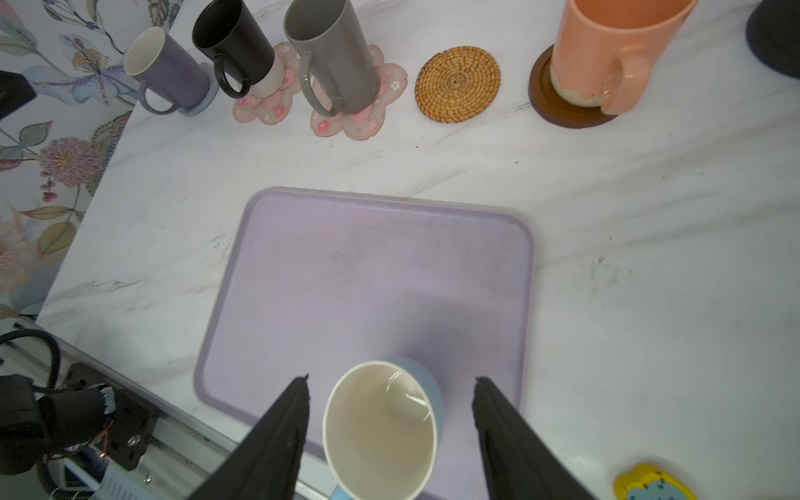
Prompt: With pixel x growing to the right, is the x of the brown disc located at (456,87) minus the x of the peach mug located at (615,35) positive or negative?
A. positive
B. negative
Response: B. negative

Prompt: Reading the photo as a north-up map, which of the light blue mug located at (359,433) or the peach mug located at (615,35) would you reach first when walking in from its northern edge?
A. the peach mug
B. the light blue mug
Response: A. the peach mug

Prompt: Sorting the brown disc and the light blue mug located at (359,433) by pixel row counted from the top, largest first, which ends up first in the list: the light blue mug located at (359,433) or the brown disc?
A. the light blue mug
B. the brown disc
Response: A. the light blue mug

Prompt: To shrink the gap between the brown disc and the peach mug located at (615,35), which way in the picture should the brown disc be slid, left or right?
A. right
B. left
Response: A. right

